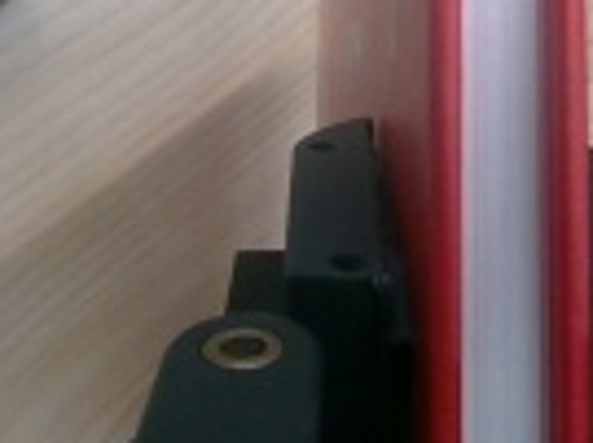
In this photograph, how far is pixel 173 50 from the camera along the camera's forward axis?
1.068ft

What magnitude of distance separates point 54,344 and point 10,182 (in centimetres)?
5.3

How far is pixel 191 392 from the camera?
2.75 inches

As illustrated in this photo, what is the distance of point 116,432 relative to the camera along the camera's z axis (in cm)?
31.0

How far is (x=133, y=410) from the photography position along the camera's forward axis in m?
0.313

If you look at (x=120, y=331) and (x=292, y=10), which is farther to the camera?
(x=292, y=10)

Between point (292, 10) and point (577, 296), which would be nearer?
point (577, 296)

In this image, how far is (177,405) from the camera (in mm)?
68

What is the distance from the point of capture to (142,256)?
317 millimetres

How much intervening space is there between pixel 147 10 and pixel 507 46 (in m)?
0.262

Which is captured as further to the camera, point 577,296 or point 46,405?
point 46,405

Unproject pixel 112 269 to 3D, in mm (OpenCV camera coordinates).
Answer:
(-59, 15, 312)

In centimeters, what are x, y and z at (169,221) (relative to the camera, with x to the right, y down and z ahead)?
(-4.2, 0.0, 32.1)

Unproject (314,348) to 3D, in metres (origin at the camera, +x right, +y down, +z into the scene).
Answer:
(0.001, 0.010, 0.075)

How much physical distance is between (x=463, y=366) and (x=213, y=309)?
10.14 inches

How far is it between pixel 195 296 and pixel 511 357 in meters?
0.256

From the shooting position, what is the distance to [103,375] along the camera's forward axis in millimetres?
309

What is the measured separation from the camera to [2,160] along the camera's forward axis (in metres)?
0.299

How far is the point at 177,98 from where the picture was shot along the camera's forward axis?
325 mm

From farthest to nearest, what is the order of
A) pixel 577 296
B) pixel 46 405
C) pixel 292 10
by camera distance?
1. pixel 292 10
2. pixel 46 405
3. pixel 577 296

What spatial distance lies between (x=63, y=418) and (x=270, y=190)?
0.102m

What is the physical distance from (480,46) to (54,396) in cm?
25.4

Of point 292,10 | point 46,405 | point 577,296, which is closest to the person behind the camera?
point 577,296
